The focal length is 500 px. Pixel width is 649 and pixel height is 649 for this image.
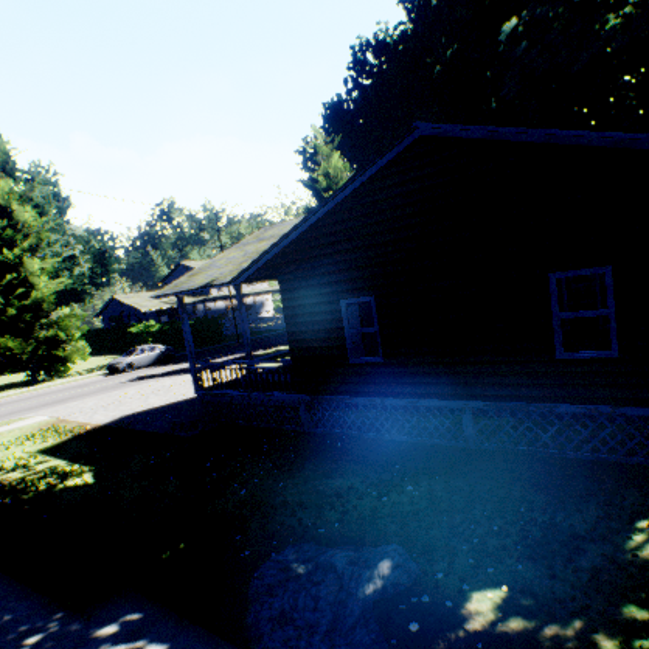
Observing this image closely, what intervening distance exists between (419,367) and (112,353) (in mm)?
56586

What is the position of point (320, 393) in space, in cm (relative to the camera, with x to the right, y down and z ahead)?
(-8, 188, 1331)

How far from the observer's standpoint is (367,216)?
37.7ft

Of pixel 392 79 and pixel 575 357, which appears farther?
pixel 392 79

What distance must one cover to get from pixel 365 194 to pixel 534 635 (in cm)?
904

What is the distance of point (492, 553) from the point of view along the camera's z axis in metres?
6.44

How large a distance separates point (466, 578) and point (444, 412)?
511 centimetres

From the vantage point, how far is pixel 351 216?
38.6 feet

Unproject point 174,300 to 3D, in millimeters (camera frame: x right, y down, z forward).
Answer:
(-18374, -2827, 62520)

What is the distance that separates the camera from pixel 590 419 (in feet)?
29.4

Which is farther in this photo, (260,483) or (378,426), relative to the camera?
(378,426)

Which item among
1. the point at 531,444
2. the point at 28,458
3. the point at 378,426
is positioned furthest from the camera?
the point at 28,458

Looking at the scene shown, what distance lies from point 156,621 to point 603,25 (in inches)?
539

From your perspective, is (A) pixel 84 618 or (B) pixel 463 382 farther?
(B) pixel 463 382

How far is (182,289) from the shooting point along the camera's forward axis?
622 inches

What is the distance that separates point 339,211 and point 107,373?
30.5 m

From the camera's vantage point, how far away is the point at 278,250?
41.9 feet

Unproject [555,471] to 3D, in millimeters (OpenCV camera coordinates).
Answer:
(4240, 2698, 8790)

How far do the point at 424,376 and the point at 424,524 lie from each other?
4.02m

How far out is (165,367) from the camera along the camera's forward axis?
36.2m

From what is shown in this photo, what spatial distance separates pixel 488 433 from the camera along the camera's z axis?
34.0 ft

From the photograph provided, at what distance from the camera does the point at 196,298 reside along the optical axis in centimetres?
6426

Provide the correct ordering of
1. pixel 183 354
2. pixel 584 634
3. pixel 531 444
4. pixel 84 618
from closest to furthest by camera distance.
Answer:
pixel 584 634 < pixel 84 618 < pixel 531 444 < pixel 183 354
